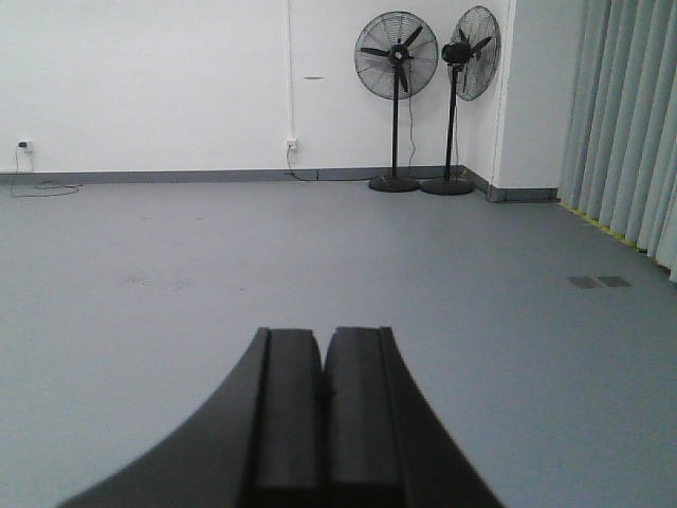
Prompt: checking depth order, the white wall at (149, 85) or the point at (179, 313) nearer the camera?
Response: the point at (179, 313)

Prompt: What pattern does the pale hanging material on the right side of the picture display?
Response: It displays a series of vertical folds.

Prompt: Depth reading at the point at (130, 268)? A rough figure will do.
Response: 2.5 meters

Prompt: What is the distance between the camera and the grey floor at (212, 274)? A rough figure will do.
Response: 2.4 meters

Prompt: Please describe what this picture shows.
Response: The picture shows a mostly empty room with a smooth grey floor, white walls, two black pedestal fans near the back corner, pale vertical folds of material on the right, and the dark gripper in the foreground.

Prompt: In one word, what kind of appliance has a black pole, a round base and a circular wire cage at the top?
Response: Fan

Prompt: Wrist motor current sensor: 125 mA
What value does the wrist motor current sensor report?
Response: 125 mA

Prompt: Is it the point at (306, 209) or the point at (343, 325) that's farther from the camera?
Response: the point at (306, 209)

